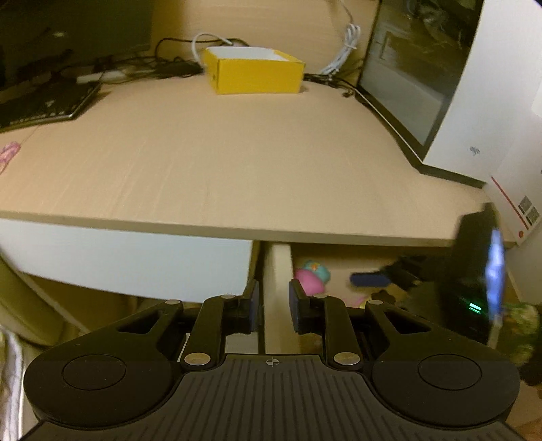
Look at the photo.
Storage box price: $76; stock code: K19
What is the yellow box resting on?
The desk top
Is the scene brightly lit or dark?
Bright
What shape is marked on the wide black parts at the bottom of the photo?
Each wide black part has a round, oval outline on it.
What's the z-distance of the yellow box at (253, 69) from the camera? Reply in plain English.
Roughly 47.9 centimetres.
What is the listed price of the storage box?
$76
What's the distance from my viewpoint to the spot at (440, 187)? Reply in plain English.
I'd estimate 39.6 centimetres.
